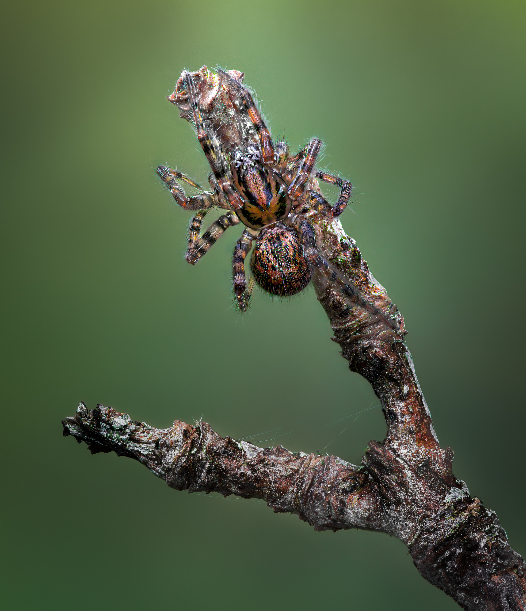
How far off is the spider at pixel (260, 200) from whoever took this picture?
Answer: 0.044 m
Find the depth of point (134, 441).
Answer: 0.037 m
Point (374, 489) is how far from the camera?
Answer: 0.038 m
Compute the depth of point (284, 176) in camera coordinates.
Answer: 0.045 m
How far does point (429, 510) lie from the point of view of this shot?
Answer: 0.037 m
Estimate how far the spider at pixel (260, 200) lies from point (284, 176) in the physical scene.
Answer: 0.003 m
